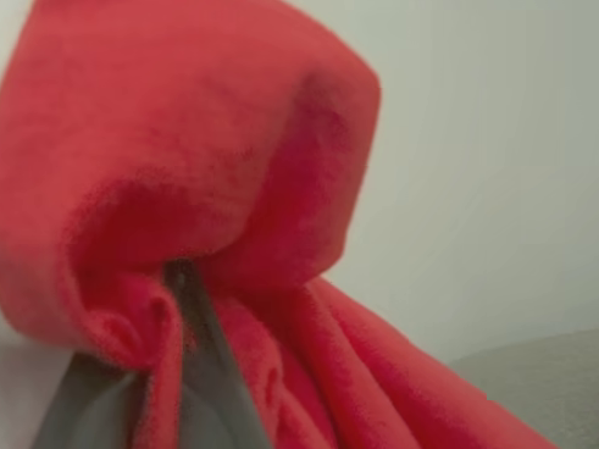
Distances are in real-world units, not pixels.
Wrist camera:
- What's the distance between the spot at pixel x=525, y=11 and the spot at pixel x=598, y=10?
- 6.6 centimeters
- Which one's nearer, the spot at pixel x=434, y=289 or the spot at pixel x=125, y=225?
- The spot at pixel x=125, y=225
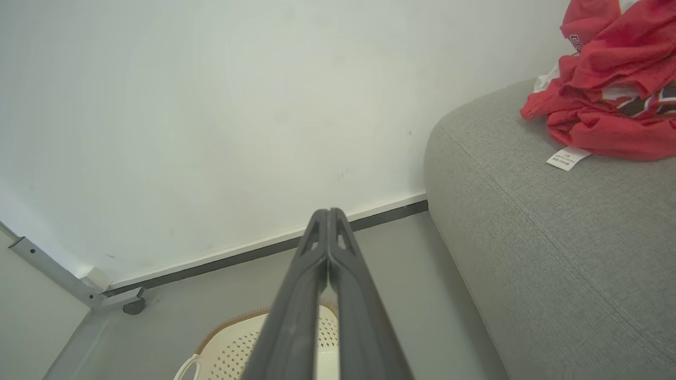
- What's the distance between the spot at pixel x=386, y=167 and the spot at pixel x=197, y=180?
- 49.8 centimeters
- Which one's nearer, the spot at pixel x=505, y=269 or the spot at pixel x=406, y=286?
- The spot at pixel x=505, y=269
